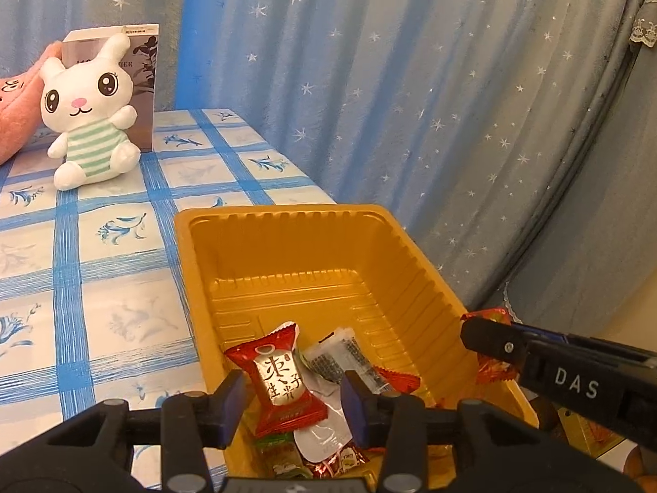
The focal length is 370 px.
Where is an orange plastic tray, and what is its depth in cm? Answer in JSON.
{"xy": [322, 269], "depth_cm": 38.5}
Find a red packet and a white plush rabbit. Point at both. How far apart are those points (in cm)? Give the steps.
Red packet: at (289, 407), depth ≈ 22.3 cm
White plush rabbit: at (86, 99), depth ≈ 33.9 cm
Gap across the image ≈ 37.9 cm
Depth gap = 33.9 - 22.3 = 11.6 cm
Straight-line distance = √(gap across the image² + depth gap²) = √(37.9² + 11.6²) = 39.6 cm
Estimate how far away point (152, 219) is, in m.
0.385
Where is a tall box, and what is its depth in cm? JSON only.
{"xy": [83, 43], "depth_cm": 34.4}
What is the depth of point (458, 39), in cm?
66.3
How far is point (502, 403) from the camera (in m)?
0.241
